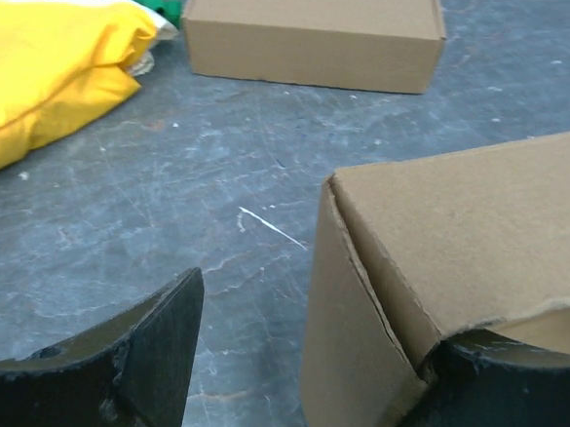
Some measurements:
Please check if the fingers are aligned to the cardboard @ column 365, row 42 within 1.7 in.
No.

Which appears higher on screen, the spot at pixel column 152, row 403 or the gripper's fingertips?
The gripper's fingertips are higher in the frame.

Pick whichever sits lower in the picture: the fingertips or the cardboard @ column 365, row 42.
The fingertips are lower in the picture.

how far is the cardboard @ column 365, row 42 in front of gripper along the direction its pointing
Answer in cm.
That'd be 29.9 cm.

